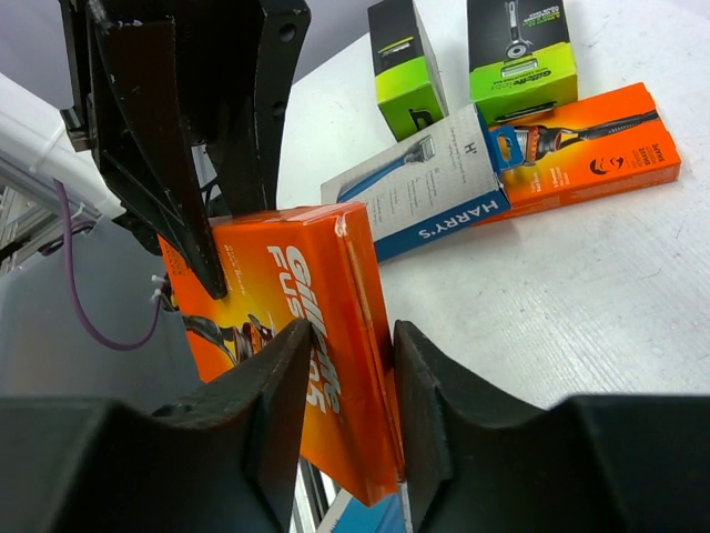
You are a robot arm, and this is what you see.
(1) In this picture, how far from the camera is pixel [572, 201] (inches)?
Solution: 15.3 in.
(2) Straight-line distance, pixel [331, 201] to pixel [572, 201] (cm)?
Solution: 23.8 cm.
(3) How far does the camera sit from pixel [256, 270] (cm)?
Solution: 16.4 cm.
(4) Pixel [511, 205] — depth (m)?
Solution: 0.396 m.
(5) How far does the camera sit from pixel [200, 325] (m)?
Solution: 0.245 m.
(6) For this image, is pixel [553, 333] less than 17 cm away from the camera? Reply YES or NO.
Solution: NO.
